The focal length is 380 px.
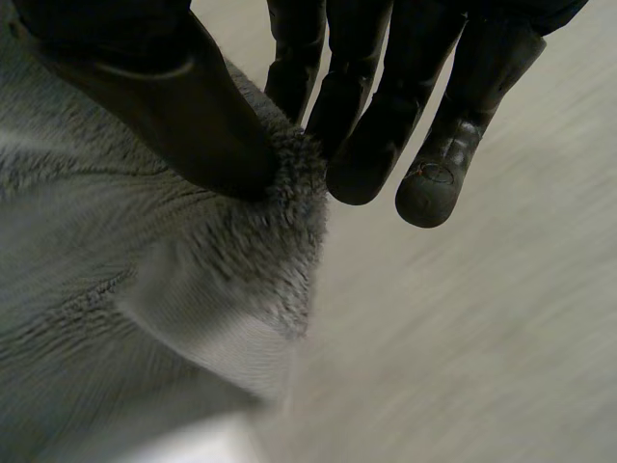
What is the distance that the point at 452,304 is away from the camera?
0.511 m

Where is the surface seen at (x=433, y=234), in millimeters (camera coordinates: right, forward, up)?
(176, 521, -9)

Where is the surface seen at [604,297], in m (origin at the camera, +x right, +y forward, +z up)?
(0.374, 0.469, -0.086)

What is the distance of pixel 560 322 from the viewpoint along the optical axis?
478 millimetres

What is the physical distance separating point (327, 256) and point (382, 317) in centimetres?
11.6

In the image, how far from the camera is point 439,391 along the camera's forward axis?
50.8 cm

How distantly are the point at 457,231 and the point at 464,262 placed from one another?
0.139 ft

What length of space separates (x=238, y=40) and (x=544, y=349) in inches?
24.66

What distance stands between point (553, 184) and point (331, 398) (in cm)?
41.8

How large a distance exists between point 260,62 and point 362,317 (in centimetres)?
42.0

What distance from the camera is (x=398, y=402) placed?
0.520m

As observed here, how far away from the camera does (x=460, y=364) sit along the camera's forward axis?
1.654 ft

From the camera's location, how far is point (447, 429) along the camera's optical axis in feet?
1.651

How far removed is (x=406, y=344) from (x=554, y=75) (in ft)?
1.338

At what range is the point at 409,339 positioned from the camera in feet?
1.709

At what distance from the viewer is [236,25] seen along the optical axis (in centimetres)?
60.7

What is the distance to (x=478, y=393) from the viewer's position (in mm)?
497

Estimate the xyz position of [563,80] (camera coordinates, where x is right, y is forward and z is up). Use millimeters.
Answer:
(337, 490, 193)
